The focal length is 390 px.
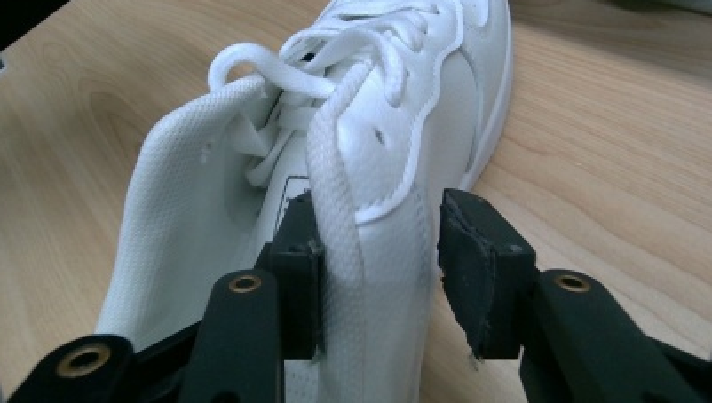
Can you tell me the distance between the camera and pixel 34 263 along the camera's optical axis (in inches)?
8.89

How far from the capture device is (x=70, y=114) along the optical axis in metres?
0.291

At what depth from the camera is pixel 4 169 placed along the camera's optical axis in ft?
0.918

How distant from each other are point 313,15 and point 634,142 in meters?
0.211

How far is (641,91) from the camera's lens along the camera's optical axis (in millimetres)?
175

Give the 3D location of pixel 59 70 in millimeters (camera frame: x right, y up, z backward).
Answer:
(-256, 114, -329)

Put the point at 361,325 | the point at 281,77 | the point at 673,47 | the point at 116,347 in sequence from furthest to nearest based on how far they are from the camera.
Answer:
the point at 673,47, the point at 281,77, the point at 361,325, the point at 116,347

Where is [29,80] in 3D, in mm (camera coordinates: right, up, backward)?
(-287, 106, -335)

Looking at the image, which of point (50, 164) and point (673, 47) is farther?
point (50, 164)

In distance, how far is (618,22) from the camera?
197 millimetres

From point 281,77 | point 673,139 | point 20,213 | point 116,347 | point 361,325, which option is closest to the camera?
point 116,347

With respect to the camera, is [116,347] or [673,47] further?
[673,47]

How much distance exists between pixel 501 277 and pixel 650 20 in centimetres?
20.1

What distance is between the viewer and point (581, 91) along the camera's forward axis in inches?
7.22

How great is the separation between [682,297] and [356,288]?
0.419 ft

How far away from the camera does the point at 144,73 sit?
29.1cm

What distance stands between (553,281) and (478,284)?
0.043 feet

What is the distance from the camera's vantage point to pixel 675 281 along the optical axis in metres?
0.136

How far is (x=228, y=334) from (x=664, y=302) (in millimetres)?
149

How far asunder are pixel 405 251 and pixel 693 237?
12.8 cm

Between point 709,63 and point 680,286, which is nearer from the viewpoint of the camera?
point 680,286

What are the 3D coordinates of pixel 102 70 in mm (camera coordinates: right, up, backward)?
(-207, 107, -310)

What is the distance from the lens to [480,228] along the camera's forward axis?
79 millimetres
